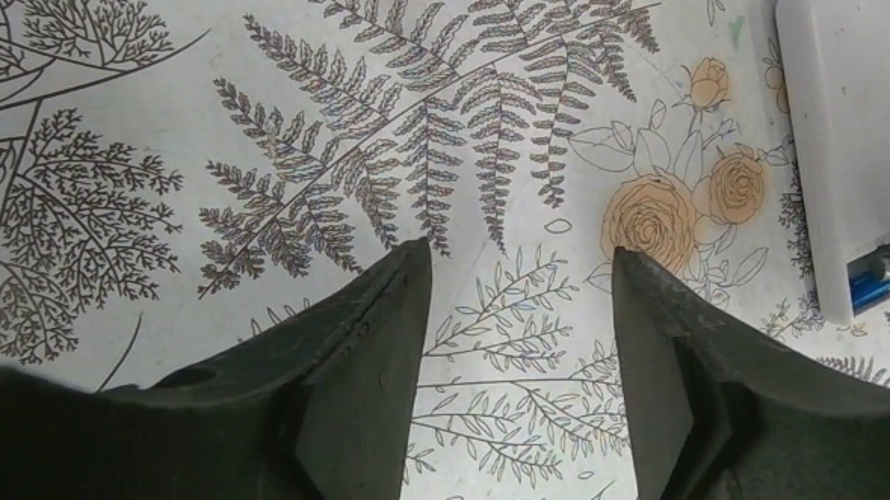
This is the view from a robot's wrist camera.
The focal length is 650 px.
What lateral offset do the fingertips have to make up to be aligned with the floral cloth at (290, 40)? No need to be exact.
The left-right offset of the floral cloth at (290, 40) with respect to the end effector is 6 centimeters to the left.
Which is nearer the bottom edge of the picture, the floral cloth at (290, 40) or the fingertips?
The fingertips are closer to the bottom edge than the floral cloth at (290, 40).
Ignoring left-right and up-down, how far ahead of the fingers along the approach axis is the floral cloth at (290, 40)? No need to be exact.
The floral cloth at (290, 40) lies ahead of the gripper tips, along the gripper axis, by 6 centimeters.
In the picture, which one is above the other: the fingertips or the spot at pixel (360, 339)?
The fingertips appear above the spot at pixel (360, 339) in the picture.
